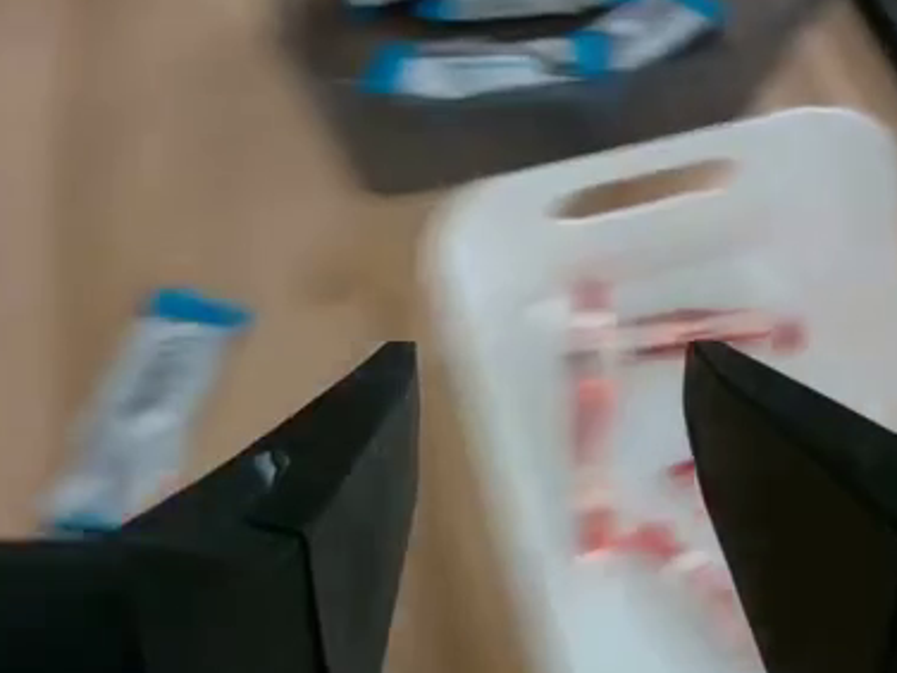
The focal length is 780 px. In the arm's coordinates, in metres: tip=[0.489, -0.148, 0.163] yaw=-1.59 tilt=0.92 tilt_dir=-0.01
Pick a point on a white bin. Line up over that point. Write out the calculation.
White bin: at (829, 237)
Spot straight below the gripper: (542, 572)
Gap right in the picture ≈ 0.094 m
Gap up in the picture ≈ 0.094 m
Picture right, in the arm's axes = (cos(yaw), sin(yaw)) = (cos(-1.59), sin(-1.59)) = (-0.019, -1.000)
Picture up, in the arm's axes = (-sin(yaw), cos(yaw)) = (1.000, -0.019)
Move = gap right * picture right + gap up * picture up = 0.094 * (-0.019, -1.000) + 0.094 * (1.000, -0.019) = (0.092, -0.096) m
Goal = tip + move = (0.489, -0.148) + (0.092, -0.096) = (0.581, -0.244) m
Length of the move = sqrt(0.092^2 + (-0.096)^2) = 0.133 m
Already lined up (within 0.02 m)? 0.133 >= 0.02, so no
